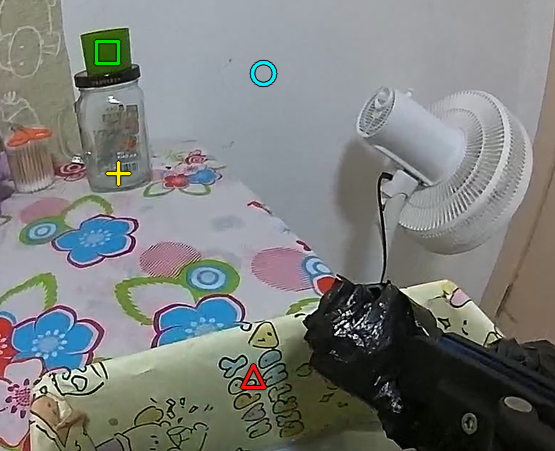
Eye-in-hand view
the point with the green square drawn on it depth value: 42.7 centimetres
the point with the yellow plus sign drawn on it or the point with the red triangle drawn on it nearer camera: The point with the red triangle drawn on it
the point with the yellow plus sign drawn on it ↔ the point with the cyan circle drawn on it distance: 31.2 centimetres
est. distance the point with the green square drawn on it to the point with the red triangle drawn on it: 39.5 centimetres
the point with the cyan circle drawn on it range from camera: 67.7 centimetres
